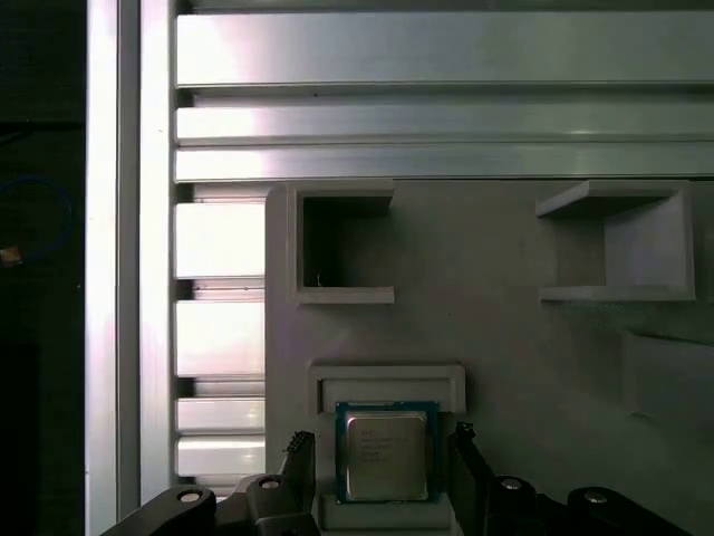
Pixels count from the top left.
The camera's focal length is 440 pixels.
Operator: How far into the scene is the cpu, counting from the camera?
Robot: 15.8 cm
